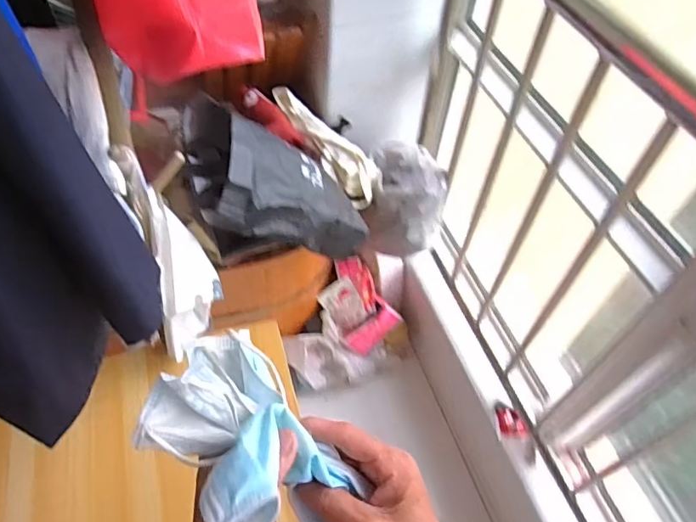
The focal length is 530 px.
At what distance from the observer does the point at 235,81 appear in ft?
4.113

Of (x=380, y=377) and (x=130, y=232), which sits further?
(x=380, y=377)

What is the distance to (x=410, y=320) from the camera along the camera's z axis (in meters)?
1.579

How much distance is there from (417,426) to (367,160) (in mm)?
774

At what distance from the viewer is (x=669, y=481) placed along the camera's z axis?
3.610 ft

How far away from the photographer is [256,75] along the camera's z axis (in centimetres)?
124.0

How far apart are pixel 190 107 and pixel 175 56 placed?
0.447m

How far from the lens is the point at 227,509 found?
0.279m

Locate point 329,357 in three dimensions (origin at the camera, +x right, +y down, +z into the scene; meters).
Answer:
(-0.062, 0.264, 1.453)

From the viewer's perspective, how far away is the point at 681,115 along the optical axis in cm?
65.1

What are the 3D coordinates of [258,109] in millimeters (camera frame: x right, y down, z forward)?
(-214, -351, 1204)

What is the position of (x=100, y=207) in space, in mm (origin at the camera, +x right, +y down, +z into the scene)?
(-274, -59, 551)

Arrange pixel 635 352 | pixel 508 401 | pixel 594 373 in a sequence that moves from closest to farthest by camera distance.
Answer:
pixel 635 352, pixel 594 373, pixel 508 401

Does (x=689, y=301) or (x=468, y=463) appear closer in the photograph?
(x=689, y=301)

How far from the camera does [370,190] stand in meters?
1.173

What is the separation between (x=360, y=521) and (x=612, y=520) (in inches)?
39.45

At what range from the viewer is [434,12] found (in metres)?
1.159

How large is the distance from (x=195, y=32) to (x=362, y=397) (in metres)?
1.178

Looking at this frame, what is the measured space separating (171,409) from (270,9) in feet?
3.750

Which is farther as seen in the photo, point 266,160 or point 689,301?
point 266,160

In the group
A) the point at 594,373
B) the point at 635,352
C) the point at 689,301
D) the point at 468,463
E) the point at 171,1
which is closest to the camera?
the point at 171,1

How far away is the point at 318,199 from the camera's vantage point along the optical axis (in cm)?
99.3

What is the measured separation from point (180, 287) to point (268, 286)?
34.3 centimetres
